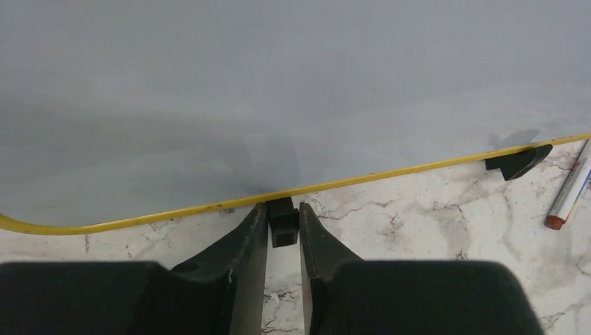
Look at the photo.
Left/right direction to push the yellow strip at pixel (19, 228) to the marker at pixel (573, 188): right.
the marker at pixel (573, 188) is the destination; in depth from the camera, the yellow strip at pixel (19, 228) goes farther
